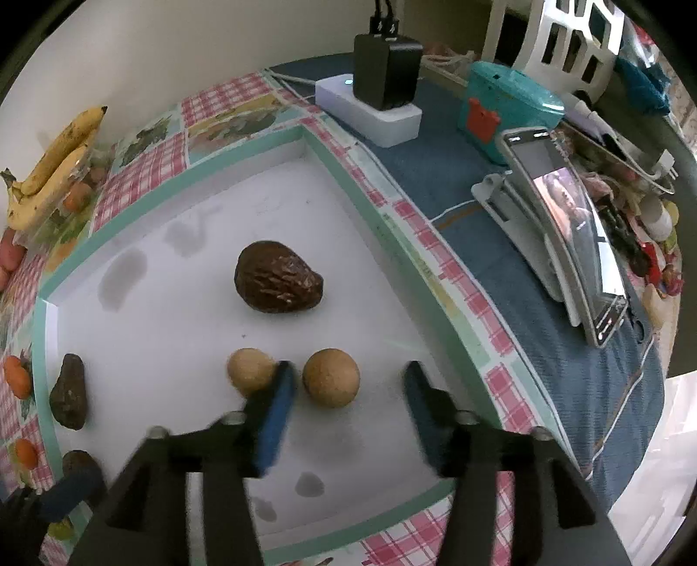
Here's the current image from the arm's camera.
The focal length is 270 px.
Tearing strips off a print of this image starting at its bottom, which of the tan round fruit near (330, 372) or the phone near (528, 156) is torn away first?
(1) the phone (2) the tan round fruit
(2)

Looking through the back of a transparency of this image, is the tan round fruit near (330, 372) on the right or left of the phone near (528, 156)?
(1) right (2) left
(1)

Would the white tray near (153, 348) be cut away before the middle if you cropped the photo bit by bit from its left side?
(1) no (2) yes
(2)

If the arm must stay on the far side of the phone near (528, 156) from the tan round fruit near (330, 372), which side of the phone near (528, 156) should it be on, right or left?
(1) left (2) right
(2)

